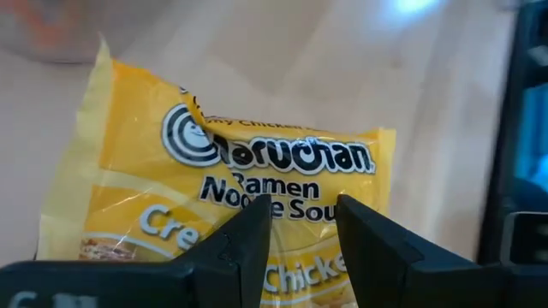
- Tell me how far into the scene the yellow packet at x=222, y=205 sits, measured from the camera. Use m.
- approx. 0.110 m
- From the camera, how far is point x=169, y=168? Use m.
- approx. 0.107 m
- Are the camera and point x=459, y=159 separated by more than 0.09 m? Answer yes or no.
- yes
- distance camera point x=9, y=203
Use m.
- approx. 0.104 m
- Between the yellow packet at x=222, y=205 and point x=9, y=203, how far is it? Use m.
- approx. 0.079 m
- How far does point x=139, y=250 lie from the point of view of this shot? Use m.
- approx. 0.102 m
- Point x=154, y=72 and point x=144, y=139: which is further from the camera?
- point x=154, y=72
